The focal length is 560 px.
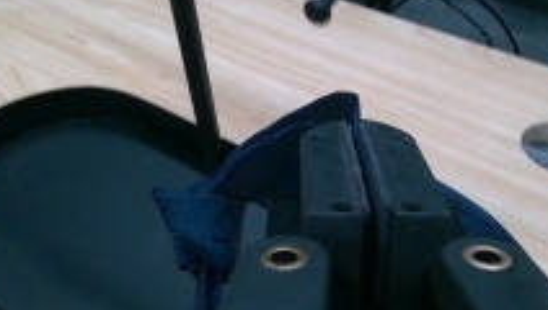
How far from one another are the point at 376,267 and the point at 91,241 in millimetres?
277

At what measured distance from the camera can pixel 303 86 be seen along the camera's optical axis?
0.425 metres

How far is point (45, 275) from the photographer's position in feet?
1.038

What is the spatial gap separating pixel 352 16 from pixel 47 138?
0.883 feet

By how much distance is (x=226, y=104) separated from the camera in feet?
1.366

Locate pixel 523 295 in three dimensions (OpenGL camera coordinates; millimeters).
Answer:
(29, -16, -63)

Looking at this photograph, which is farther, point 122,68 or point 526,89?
point 122,68

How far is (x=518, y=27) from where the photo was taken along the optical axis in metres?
1.600

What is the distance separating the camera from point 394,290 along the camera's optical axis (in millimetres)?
79

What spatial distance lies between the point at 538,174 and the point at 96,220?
273 mm

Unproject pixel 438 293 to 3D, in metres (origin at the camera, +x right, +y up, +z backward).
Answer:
(0.021, -0.018, -0.072)

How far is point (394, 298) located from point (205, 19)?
0.458 metres

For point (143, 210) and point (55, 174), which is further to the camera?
point (55, 174)

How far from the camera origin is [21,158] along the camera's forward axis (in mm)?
387

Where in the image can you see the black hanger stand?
(187, 34)

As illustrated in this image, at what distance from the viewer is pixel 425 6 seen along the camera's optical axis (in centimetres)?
170.0

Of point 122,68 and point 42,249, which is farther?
point 122,68

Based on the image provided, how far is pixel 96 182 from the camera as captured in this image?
36.5 cm
